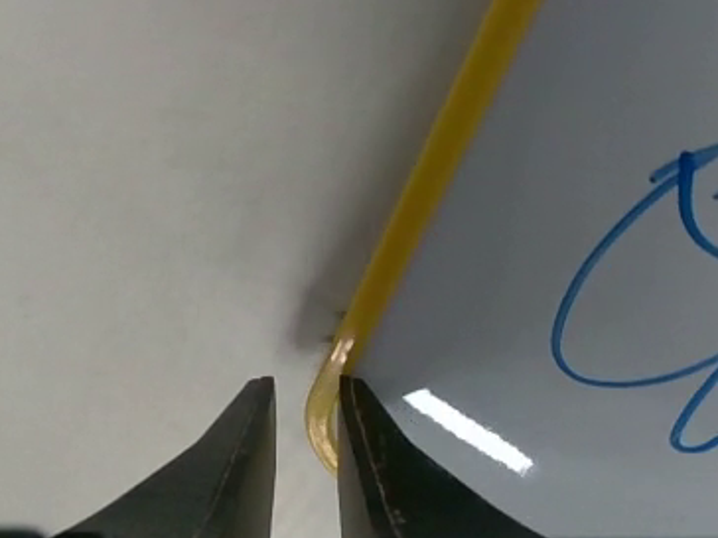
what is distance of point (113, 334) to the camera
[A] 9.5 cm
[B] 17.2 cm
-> B
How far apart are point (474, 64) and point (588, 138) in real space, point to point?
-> 2.0 cm
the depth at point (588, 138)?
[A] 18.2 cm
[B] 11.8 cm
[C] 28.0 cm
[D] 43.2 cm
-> B
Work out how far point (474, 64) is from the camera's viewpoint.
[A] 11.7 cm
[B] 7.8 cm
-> A
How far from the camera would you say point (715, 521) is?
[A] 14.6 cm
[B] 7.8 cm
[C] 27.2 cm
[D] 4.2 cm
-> A
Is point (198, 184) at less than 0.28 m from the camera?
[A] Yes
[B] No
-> A
